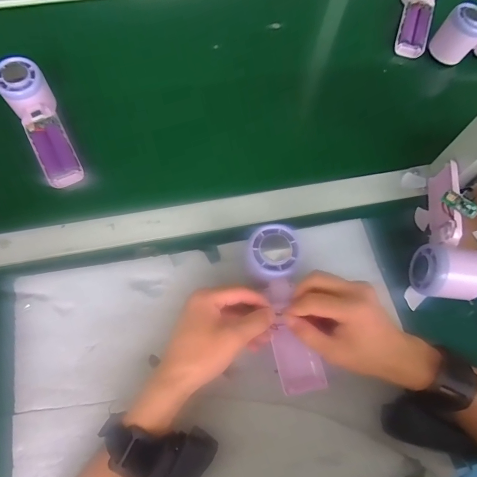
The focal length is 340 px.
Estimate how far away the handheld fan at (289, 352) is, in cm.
33.9
